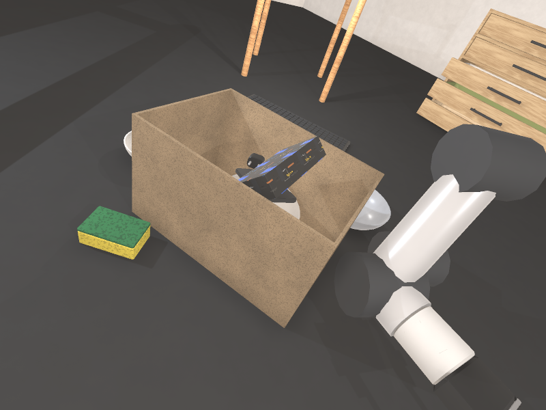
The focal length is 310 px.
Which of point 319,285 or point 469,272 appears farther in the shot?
point 469,272

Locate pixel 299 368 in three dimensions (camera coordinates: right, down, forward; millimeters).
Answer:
(42, 261, 491)

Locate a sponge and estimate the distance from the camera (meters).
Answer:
(114, 232), 0.535 meters

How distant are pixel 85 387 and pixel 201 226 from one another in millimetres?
266

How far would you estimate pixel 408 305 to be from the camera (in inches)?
17.53

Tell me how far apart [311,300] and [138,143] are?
16.66 inches

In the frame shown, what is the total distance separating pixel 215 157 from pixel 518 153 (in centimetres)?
60.7

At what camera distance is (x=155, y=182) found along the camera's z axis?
54.3 centimetres

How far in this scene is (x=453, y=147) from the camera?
465mm

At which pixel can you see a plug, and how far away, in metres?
(254, 160), 0.645 metres

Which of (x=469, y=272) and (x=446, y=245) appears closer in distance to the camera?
(x=446, y=245)

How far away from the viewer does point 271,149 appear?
0.70 metres

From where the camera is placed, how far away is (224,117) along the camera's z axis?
72.0cm

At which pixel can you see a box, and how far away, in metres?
(284,168), 0.472 metres

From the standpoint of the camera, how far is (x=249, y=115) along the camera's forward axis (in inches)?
26.96

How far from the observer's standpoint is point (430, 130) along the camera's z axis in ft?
5.27

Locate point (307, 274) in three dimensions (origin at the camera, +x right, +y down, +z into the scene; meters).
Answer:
(0.050, 0.101, 0.448)

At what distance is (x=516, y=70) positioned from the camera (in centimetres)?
147.3

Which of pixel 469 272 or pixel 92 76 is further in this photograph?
pixel 92 76

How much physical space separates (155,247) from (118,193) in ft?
0.54
